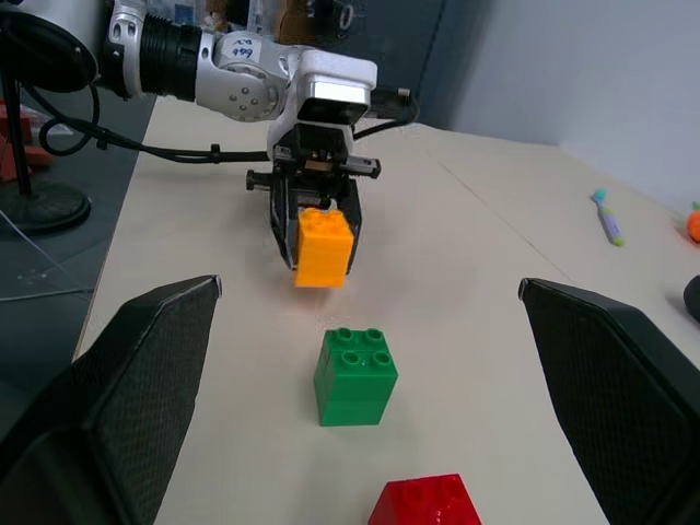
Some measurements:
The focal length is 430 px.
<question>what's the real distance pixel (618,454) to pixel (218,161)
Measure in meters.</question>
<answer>0.382 m</answer>
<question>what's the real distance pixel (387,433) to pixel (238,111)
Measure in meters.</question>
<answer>0.260 m</answer>
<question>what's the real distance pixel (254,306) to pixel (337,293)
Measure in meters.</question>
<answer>0.060 m</answer>
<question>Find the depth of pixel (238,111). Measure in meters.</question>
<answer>0.339 m</answer>
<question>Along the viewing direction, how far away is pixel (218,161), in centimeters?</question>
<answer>39.3 cm</answer>
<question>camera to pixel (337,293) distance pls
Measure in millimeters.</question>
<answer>302 mm</answer>
